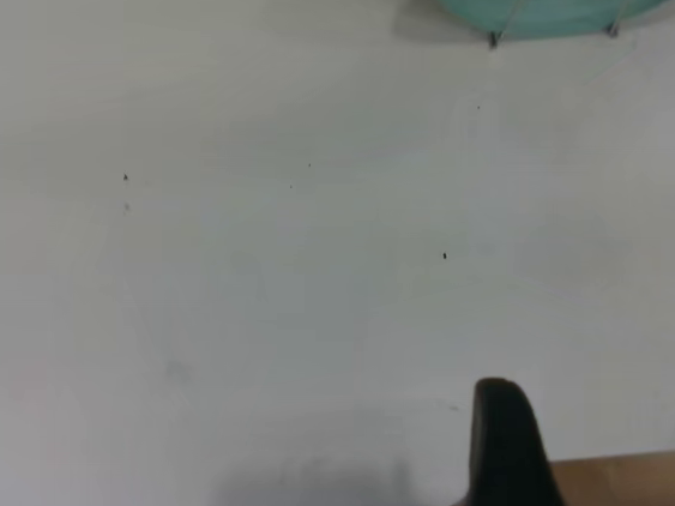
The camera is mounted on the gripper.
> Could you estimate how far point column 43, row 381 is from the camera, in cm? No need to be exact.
46
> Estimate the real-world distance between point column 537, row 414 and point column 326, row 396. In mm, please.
129
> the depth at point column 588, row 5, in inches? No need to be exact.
19
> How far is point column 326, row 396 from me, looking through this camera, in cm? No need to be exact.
45
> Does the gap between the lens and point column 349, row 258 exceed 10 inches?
yes
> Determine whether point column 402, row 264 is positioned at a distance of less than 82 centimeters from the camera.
yes
